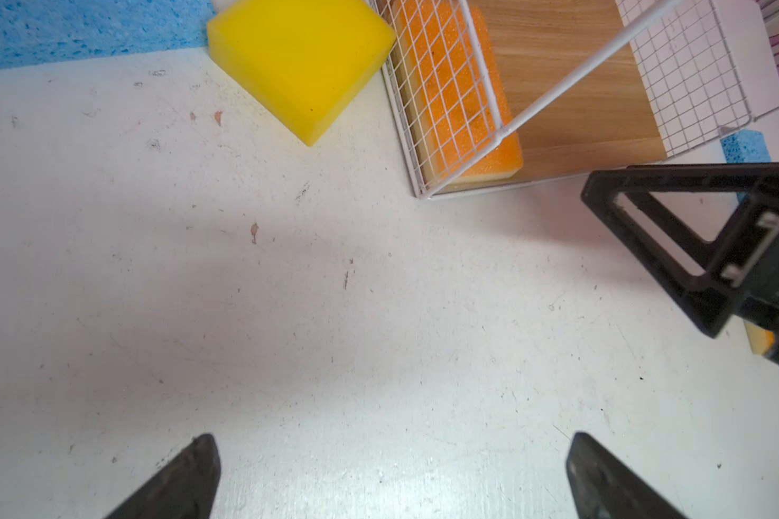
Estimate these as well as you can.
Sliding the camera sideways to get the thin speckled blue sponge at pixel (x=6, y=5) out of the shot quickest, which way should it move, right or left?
Right
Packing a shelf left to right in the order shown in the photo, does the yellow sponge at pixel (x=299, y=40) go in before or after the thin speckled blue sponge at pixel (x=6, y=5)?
After
